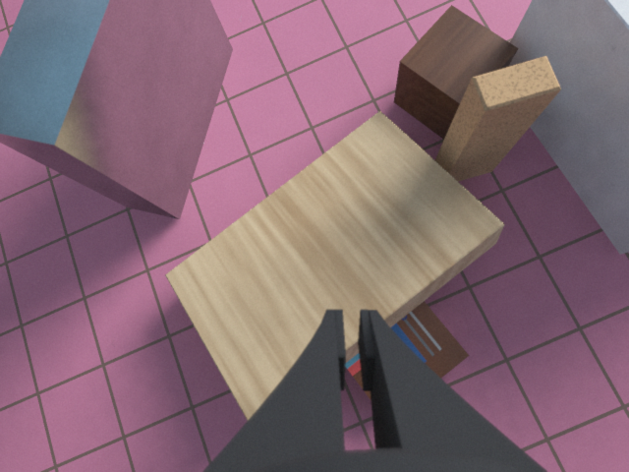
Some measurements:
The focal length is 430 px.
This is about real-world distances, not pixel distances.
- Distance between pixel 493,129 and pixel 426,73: 4.5 centimetres
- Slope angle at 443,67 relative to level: 0 degrees
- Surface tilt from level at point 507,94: 0 degrees
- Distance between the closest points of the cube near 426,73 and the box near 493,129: 0.8 centimetres
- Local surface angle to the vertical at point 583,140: 0 degrees
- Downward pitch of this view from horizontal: 77 degrees
